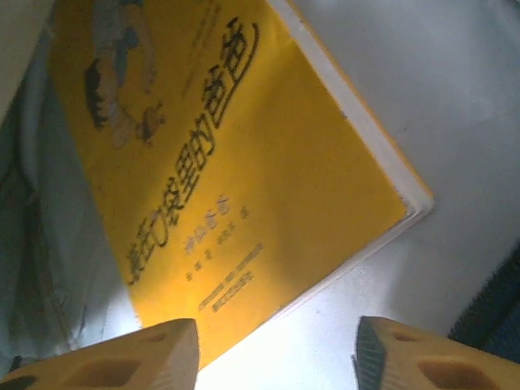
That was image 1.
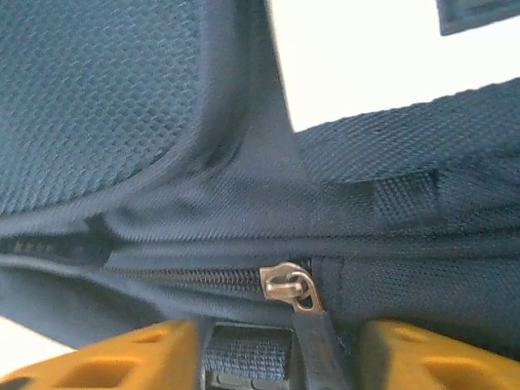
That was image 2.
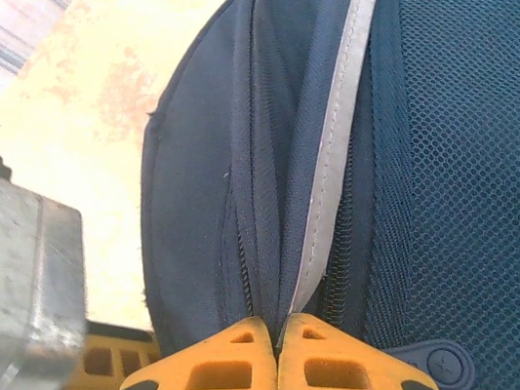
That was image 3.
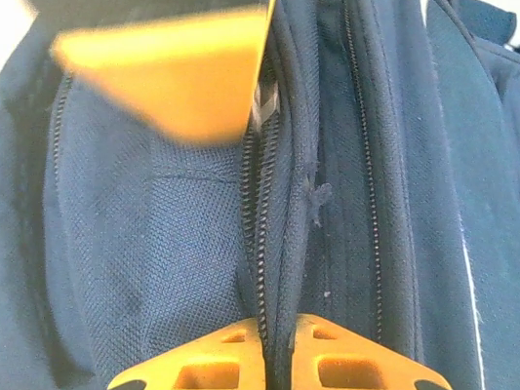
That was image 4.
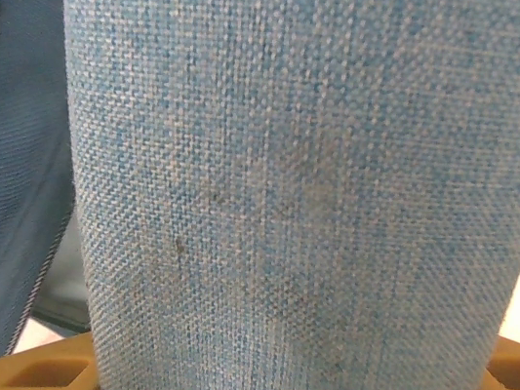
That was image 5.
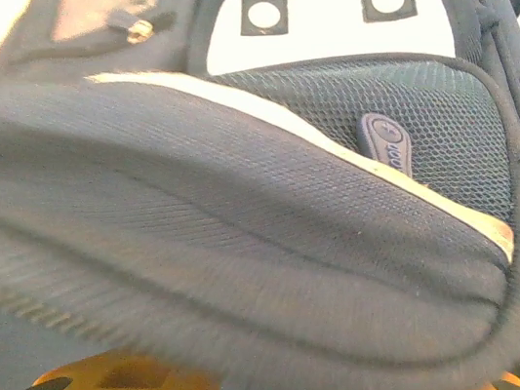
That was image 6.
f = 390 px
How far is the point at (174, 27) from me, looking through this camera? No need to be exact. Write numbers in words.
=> twenty-one centimetres
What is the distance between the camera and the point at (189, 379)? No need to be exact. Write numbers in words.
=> seven centimetres
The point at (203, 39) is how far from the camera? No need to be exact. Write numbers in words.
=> twenty centimetres
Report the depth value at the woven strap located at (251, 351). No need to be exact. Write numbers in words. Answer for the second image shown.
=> nine centimetres
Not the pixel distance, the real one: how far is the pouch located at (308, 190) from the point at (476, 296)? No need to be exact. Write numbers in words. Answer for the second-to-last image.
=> three centimetres
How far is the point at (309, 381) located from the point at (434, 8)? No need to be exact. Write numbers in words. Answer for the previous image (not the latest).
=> five centimetres
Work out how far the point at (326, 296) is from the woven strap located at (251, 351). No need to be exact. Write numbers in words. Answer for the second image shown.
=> two centimetres
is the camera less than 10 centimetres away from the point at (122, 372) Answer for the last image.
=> yes
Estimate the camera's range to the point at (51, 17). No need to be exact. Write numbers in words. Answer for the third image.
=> fifty-four centimetres
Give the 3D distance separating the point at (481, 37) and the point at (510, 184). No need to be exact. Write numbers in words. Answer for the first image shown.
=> four centimetres
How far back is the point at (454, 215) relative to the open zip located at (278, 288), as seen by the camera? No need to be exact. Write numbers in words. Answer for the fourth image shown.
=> four centimetres
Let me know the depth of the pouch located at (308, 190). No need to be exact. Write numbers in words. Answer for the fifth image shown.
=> five centimetres
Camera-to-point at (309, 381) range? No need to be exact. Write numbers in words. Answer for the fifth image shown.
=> five centimetres
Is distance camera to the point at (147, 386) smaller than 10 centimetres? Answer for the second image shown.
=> yes
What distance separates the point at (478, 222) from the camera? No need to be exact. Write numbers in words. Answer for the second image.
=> eight centimetres
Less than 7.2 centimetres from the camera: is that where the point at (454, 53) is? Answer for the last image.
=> no
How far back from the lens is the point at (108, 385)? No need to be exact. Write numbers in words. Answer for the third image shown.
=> twelve centimetres
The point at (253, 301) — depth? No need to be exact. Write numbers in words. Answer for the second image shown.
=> ten centimetres
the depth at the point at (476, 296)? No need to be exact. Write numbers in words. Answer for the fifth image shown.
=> five centimetres
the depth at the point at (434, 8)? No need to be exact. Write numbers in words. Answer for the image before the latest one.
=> four centimetres
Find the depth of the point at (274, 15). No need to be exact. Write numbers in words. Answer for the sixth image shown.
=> nineteen centimetres
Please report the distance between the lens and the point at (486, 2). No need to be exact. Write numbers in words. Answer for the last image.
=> seventeen centimetres
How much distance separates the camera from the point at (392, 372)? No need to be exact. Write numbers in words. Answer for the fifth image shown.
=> five centimetres
